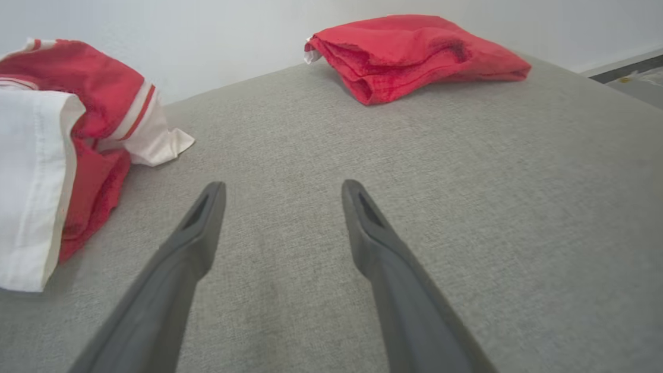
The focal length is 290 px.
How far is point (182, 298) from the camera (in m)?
0.072
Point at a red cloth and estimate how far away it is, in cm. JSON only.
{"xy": [395, 53], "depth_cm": 25.4}
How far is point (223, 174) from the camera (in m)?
0.234
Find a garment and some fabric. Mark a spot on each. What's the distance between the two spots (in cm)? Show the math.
Garment: at (34, 127), depth ≈ 17.2 cm
Fabric: at (512, 171), depth ≈ 17.9 cm
Gap across the image ≈ 29.7 cm
Depth gap = 17.9 − 17.2 = 0.7 cm
Total distance = √(gap across the image² + depth gap²) = √(29.7² + 0.7²) = 29.7 cm
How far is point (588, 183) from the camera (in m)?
0.161
